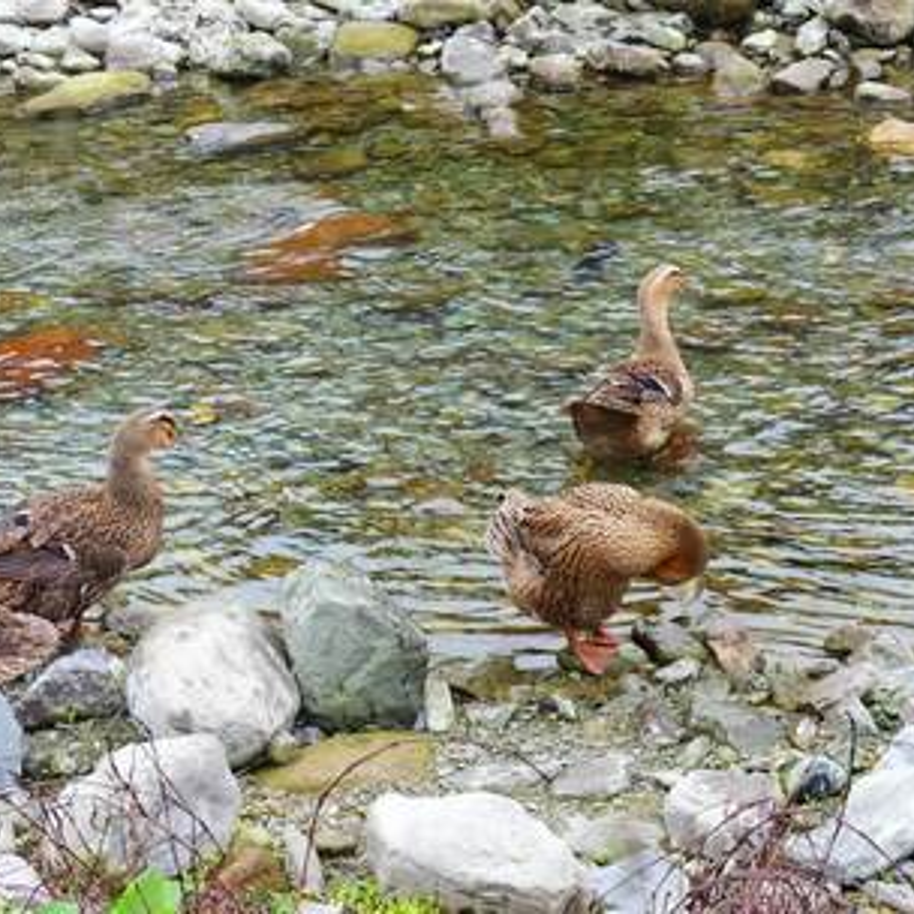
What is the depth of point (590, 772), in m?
6.691
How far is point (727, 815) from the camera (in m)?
6.203
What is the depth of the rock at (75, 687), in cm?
727.7
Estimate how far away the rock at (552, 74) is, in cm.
1540.6
